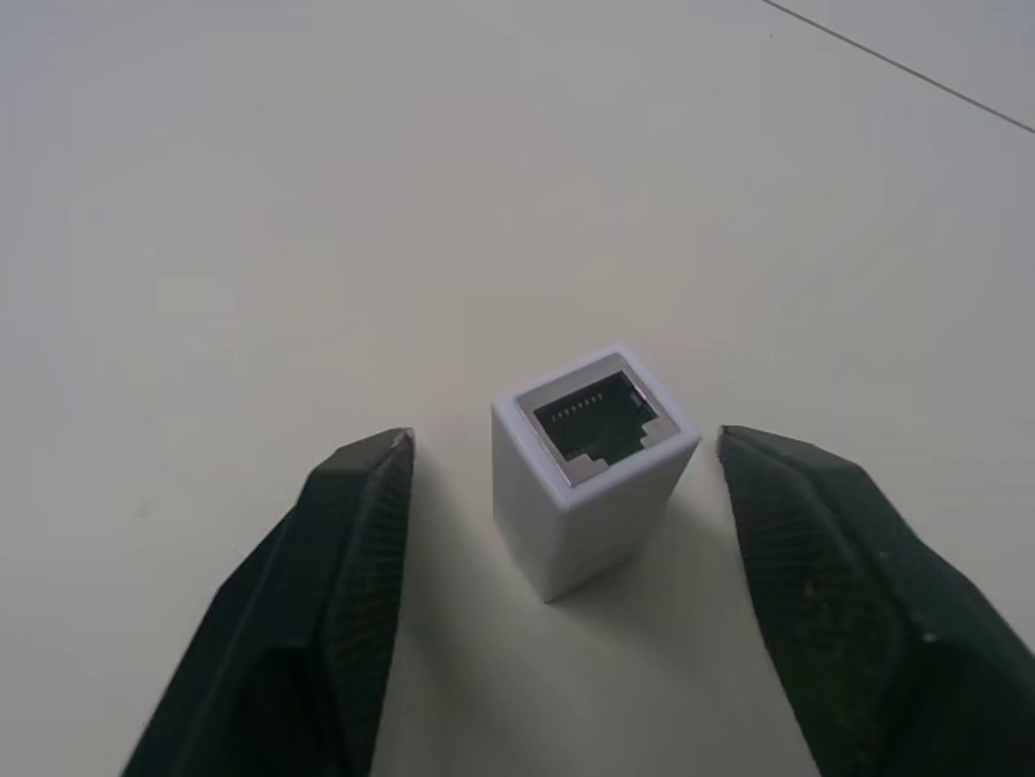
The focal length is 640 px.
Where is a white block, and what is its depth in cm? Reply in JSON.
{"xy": [594, 444], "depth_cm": 8.2}
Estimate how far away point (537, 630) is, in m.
0.094
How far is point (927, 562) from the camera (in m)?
0.063
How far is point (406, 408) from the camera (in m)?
0.114
